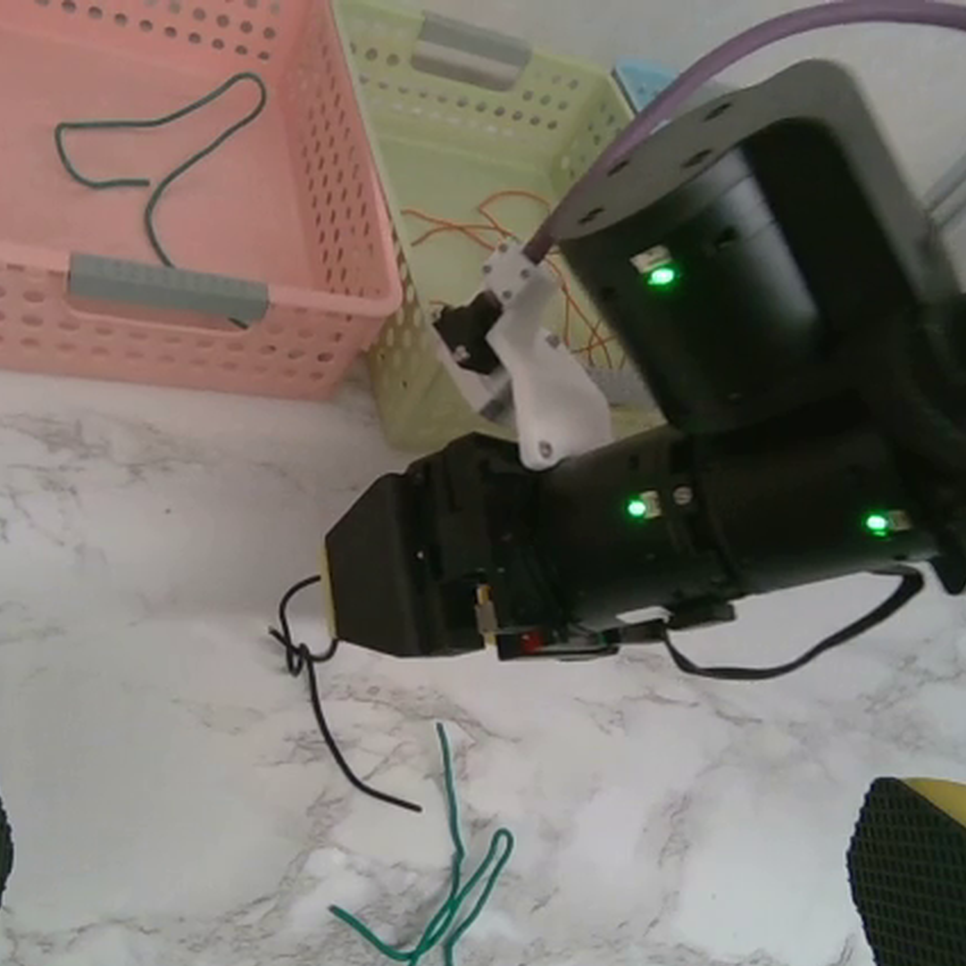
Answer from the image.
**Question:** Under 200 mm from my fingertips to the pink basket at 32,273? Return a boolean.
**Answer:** False

